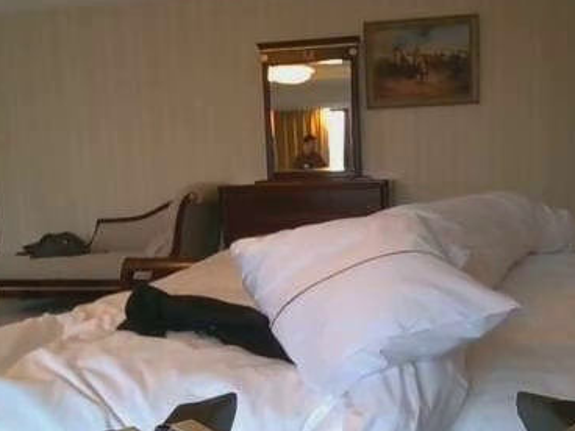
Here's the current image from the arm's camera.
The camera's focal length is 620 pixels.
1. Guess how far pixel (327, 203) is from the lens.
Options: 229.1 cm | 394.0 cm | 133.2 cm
394.0 cm
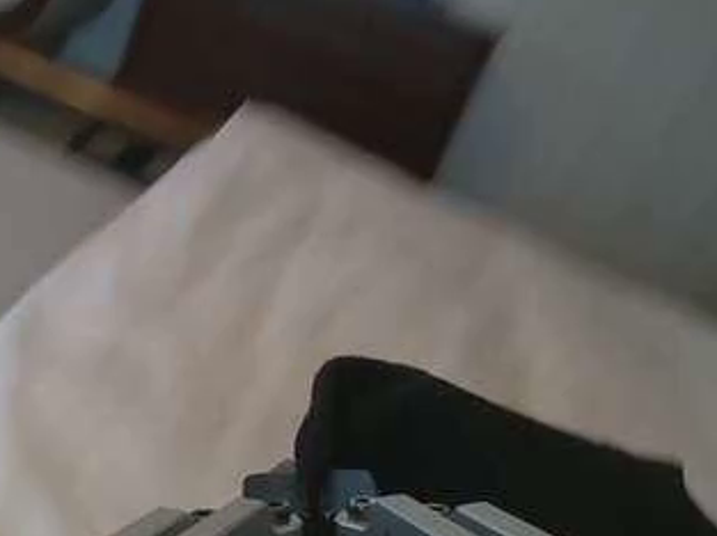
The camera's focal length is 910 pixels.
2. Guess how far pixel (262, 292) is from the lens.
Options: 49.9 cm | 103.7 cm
103.7 cm
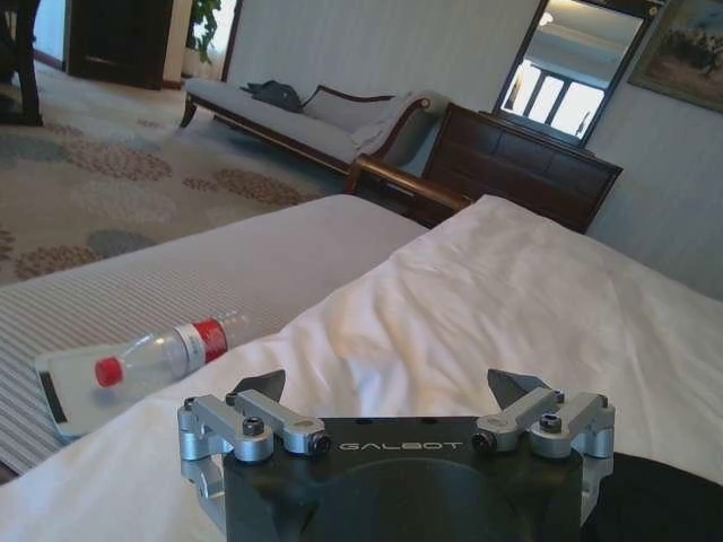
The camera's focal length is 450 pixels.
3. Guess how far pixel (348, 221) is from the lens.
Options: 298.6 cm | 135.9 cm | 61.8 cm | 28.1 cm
135.9 cm
